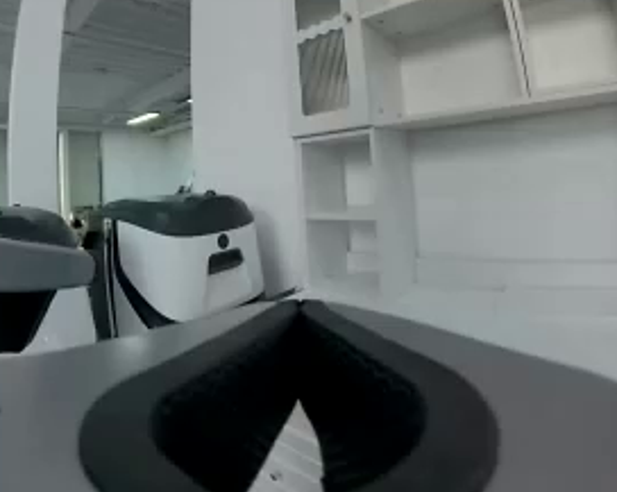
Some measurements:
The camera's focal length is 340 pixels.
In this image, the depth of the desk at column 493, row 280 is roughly 0.998 metres.
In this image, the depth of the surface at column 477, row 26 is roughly 0.827 metres.
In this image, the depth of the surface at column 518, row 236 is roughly 0.935 metres.
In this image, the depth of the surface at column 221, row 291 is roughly 1.271 metres.
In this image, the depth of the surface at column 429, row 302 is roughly 0.994 metres.
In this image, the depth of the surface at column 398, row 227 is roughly 1.030 metres.
